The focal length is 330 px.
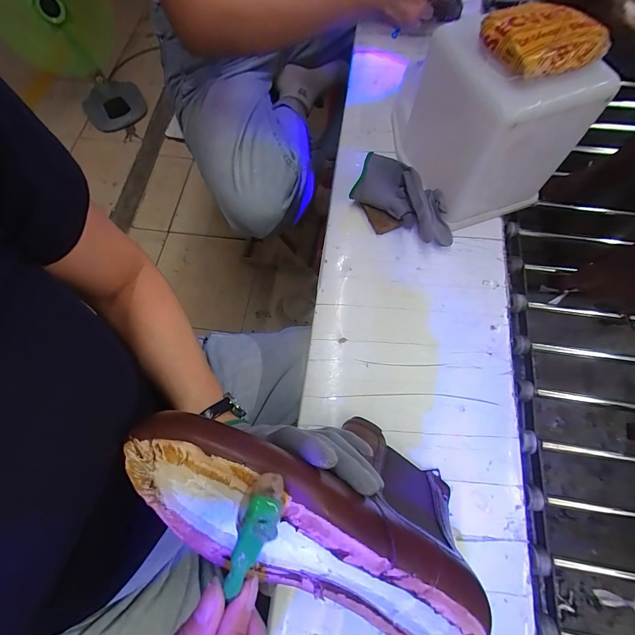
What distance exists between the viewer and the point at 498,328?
38.9 cm

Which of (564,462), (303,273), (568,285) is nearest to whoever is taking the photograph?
(568,285)

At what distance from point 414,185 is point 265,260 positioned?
978 mm

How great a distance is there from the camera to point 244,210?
55.0 centimetres

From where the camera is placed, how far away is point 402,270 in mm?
418

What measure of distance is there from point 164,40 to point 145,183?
47.03 inches

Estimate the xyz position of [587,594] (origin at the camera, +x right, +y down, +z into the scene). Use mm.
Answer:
(370, 379, 452)

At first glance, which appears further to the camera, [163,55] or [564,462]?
[163,55]

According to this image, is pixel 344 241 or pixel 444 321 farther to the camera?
pixel 344 241

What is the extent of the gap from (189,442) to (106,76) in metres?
2.16

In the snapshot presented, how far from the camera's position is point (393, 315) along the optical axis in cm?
40.1

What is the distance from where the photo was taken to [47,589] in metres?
0.29

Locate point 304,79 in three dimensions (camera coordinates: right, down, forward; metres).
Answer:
(-0.030, -0.545, 0.756)

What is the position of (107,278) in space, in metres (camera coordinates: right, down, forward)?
(-0.186, -0.035, 0.293)

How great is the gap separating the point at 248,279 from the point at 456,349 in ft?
3.52

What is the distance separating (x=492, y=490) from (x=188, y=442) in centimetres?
30.5

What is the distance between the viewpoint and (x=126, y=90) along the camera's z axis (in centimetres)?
168.5

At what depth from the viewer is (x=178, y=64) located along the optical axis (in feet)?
2.12

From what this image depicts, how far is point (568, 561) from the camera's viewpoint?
1.107 ft

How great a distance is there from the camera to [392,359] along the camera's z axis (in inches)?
15.02

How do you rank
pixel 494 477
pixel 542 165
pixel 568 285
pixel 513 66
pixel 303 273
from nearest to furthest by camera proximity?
1. pixel 513 66
2. pixel 494 477
3. pixel 542 165
4. pixel 568 285
5. pixel 303 273

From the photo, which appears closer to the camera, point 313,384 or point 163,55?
point 313,384

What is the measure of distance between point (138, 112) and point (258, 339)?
1.82 meters
